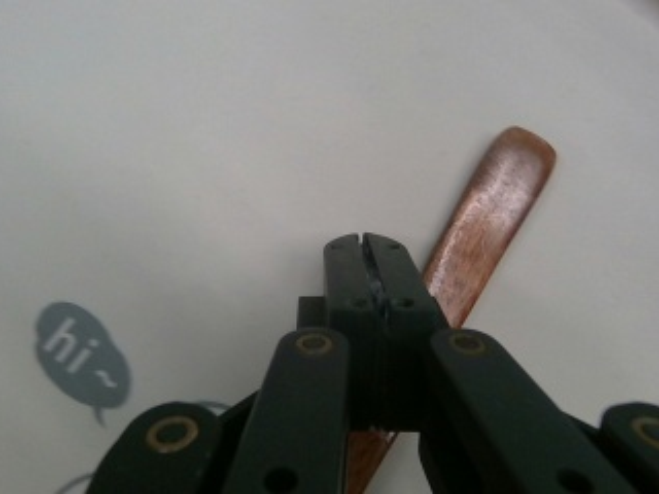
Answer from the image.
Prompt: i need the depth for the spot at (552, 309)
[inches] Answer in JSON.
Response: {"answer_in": 4.4}

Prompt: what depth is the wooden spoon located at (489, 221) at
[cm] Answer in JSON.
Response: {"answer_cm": 11.5}

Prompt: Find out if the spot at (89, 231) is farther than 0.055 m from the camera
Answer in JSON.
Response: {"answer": true}

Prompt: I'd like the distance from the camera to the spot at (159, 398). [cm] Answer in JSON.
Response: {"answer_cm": 11.1}

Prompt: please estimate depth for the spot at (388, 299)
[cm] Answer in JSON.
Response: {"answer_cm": 7.7}

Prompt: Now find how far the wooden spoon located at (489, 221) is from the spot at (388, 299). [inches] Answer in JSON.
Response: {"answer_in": 2.0}

